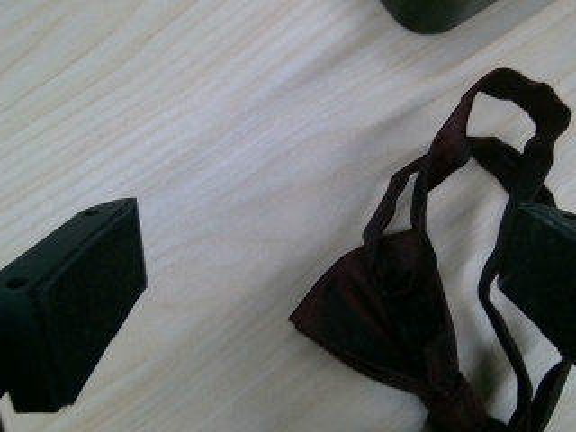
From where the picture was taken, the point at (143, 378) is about 147 millimetres away.
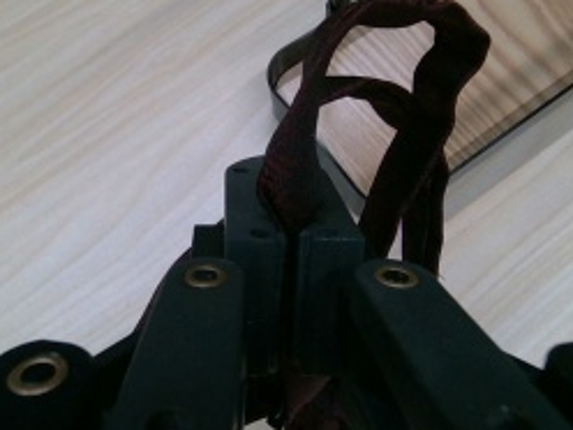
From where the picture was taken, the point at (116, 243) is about 251 millimetres away.
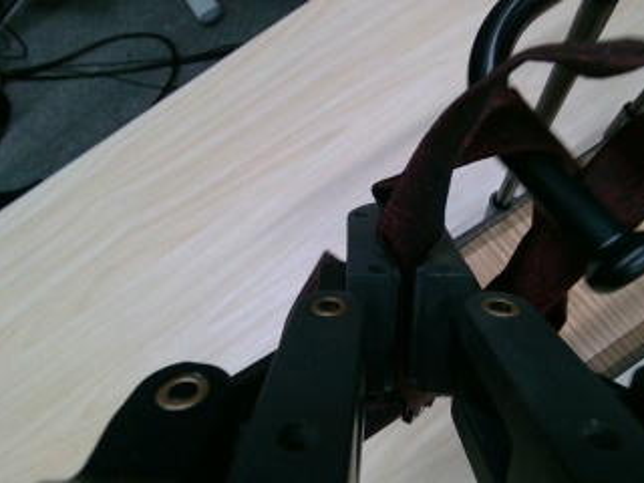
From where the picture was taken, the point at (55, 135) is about 1230 millimetres away.
